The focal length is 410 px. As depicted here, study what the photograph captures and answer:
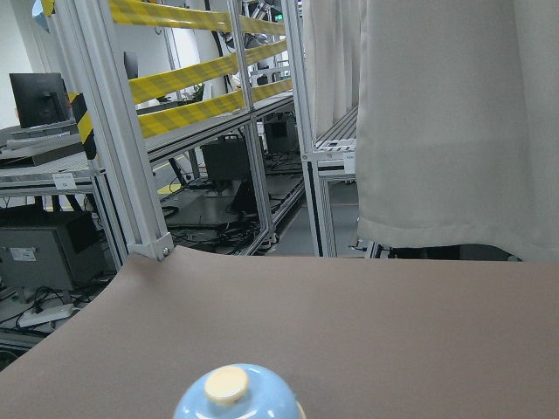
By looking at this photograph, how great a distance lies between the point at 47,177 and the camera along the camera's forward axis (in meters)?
1.256

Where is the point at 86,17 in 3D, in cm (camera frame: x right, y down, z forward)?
(-15.9, -16.0, 33.2)

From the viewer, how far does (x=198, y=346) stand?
0.926 ft

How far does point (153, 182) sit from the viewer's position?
39.8 centimetres

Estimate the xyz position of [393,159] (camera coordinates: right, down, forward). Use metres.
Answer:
(0.248, -0.113, 0.883)

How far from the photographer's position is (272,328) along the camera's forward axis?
289mm

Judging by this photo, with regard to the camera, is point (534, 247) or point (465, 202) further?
point (465, 202)

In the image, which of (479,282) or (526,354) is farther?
(479,282)

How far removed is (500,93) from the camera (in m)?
0.796

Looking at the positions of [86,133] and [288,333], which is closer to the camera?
[288,333]

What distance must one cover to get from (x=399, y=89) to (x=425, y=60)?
0.240ft

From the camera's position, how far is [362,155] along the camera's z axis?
90.6 cm

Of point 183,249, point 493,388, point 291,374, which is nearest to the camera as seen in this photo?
point 493,388

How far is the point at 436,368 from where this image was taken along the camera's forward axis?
231mm

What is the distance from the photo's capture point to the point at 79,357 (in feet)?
0.949

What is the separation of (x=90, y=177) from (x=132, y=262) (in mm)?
912

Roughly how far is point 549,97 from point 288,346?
679mm

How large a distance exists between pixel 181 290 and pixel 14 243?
70.66 inches

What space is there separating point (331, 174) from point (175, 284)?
2.138 ft

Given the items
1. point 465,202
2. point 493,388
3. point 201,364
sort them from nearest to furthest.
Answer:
point 493,388
point 201,364
point 465,202

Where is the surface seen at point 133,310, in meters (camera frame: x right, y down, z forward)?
(-0.122, 0.083, 0.337)

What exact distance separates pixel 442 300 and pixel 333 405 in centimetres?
12.1

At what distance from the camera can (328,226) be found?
1026 mm
